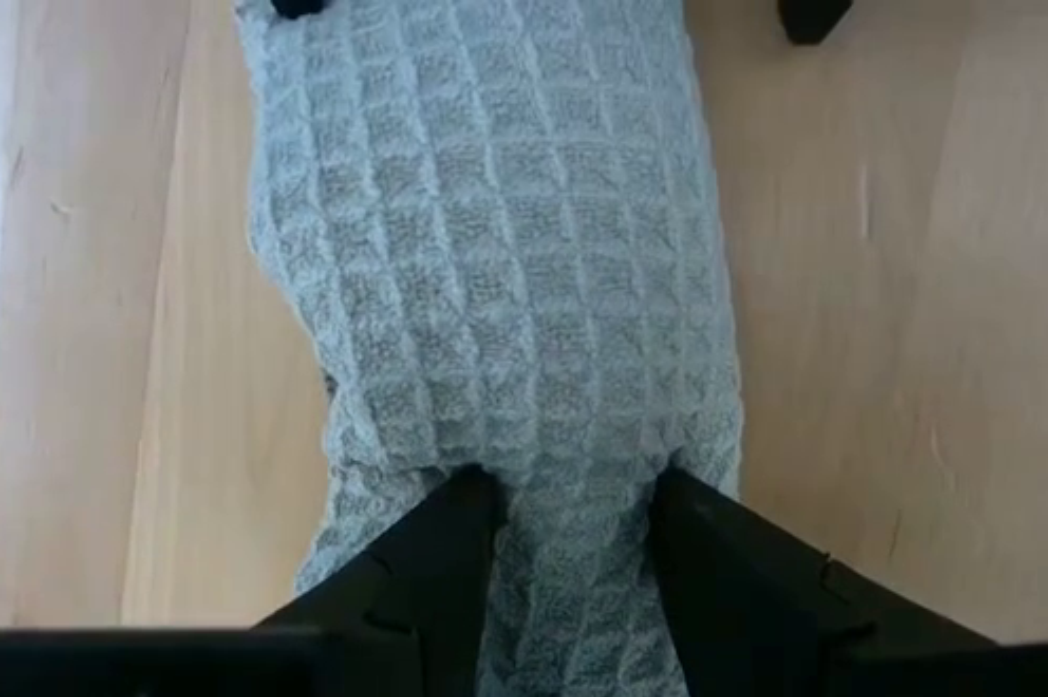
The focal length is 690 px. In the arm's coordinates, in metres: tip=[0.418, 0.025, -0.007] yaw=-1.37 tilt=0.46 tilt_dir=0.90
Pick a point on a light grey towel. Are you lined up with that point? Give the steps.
Light grey towel: at (503, 254)
Where the gripper would land: (582, 505)
Offset right in the image ≈ -0.006 m
Offset up in the image ≈ 0.037 m
Image right, in the arm's axes = (cos(yaw), sin(yaw)) = (cos(-1.37), sin(-1.37)) = (0.199, -0.980)
Image up, in the arm's axes = (-sin(yaw), cos(yaw)) = (0.980, 0.199)
Move = offset right × image right + offset up × image up = -0.006 × (0.199, -0.980) + 0.037 × (0.980, 0.199) = (0.035, 0.013) m
Target = tip + move = (0.418, 0.025) + (0.035, 0.013) = (0.453, 0.038) m
Length of the move = √(0.035² + 0.013²) = 0.037 m
Lined up (within 0.02 m)? 0.037 ≥ 0.02, so no
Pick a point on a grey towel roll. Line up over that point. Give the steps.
Grey towel roll: at (567, 497)
Where the gripper would land: (582, 505)
Offset right in the image ≈ 0.001 m
Offset up in the image ≈ 0.004 m
Image right, in the arm's axes = (cos(yaw), sin(yaw)) = (cos(-1.37), sin(-1.37)) = (0.199, -0.980)
Image up, in the arm's axes = (-sin(yaw), cos(yaw)) = (0.980, 0.199)
Move = offset right × image right + offset up × image up = 0.001 × (0.199, -0.980) + 0.004 × (0.980, 0.199) = (0.004, 0.000) m
Target = tip + move = (0.418, 0.025) + (0.004, 0.000) = (0.422, 0.025) m
Length of the move = √(0.004² + 0.000²) = 0.004 m
Already lined up (within 0.02 m)? 0.004 < 0.02, so yes
